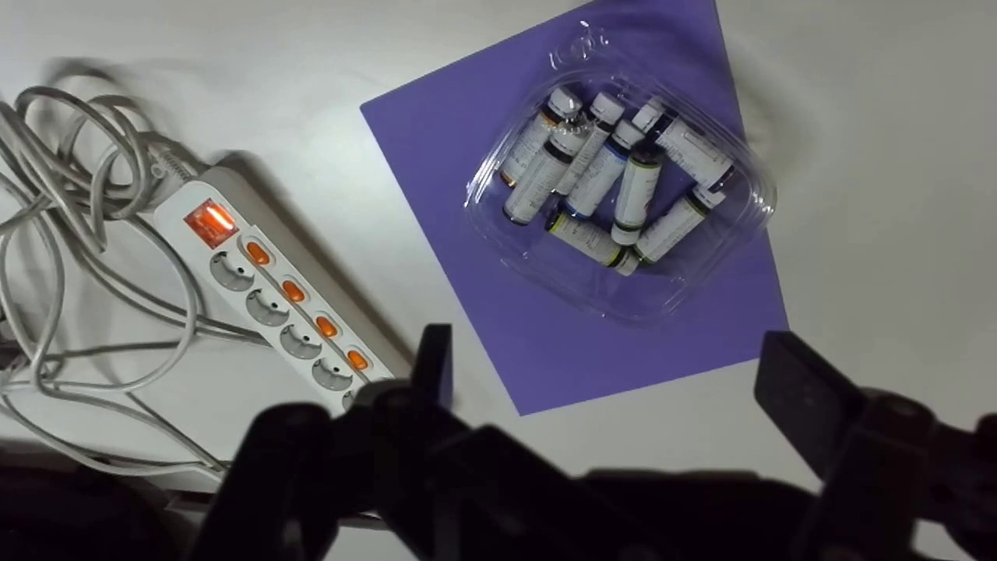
<question>What gripper opening do I need for the red-orange square switch at [211, 224]?</question>
<answer>About 34 mm.</answer>
<question>What's the range from the camera to the red-orange square switch at [211, 224]?</question>
<answer>About 465 mm.</answer>
